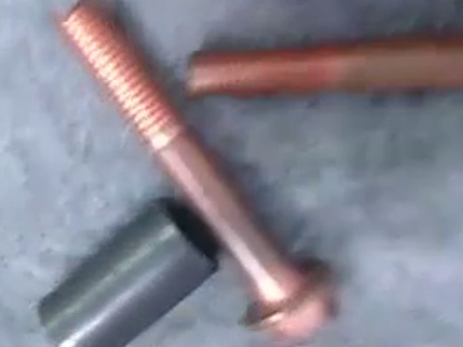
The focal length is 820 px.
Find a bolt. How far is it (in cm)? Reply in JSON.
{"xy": [193, 173], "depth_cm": 15.1}
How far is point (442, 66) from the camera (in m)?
0.142
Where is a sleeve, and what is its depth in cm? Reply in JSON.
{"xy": [131, 284], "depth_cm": 15.3}
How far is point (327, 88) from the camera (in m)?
0.147
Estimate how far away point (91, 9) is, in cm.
14.7
